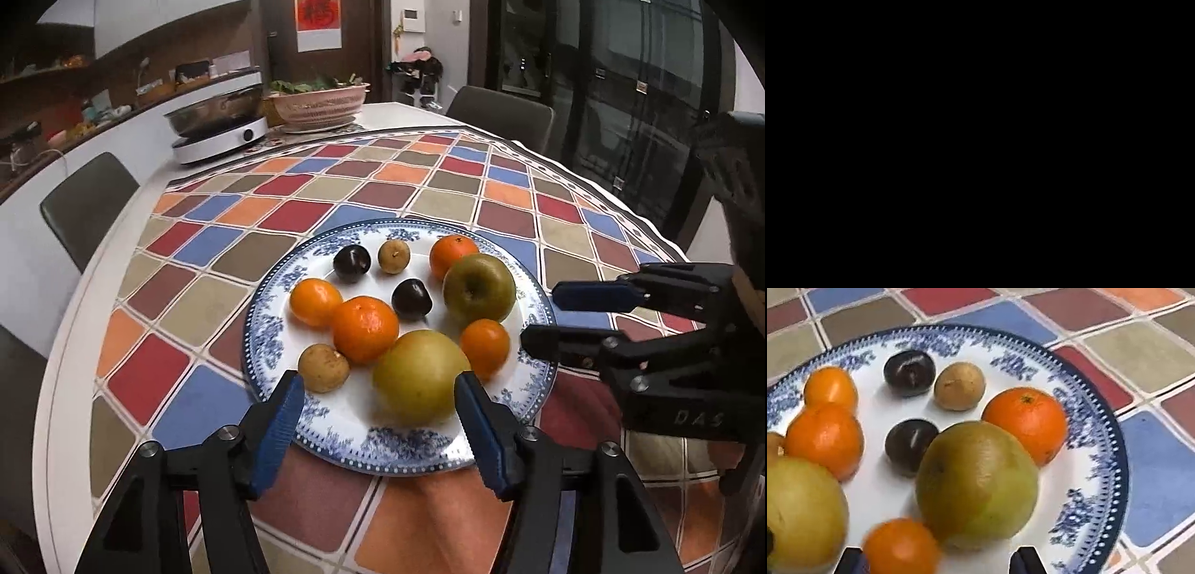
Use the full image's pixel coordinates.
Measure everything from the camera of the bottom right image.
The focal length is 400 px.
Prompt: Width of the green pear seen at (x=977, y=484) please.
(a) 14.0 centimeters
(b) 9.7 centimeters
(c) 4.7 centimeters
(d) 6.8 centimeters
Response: c

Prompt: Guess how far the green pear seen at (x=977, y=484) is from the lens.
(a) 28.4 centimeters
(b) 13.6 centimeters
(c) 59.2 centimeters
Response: b

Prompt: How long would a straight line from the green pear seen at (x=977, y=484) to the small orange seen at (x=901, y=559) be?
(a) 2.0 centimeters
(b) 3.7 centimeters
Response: b

